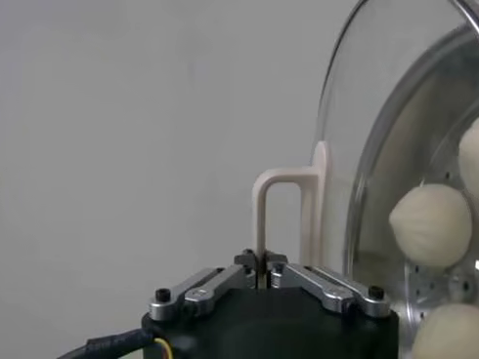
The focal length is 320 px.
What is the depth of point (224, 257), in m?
0.577
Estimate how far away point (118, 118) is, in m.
0.528
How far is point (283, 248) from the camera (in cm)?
57.3
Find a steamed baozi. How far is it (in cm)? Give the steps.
Pixel: (430, 225)
Endpoints: (430, 184), (430, 267)
Size in pixels = 267 - 184 = 83 px
True size ≈ 7.5 cm
Distance = focal length × true size / size in pixels = 320 × 7.5 / 83 = 28.9 cm
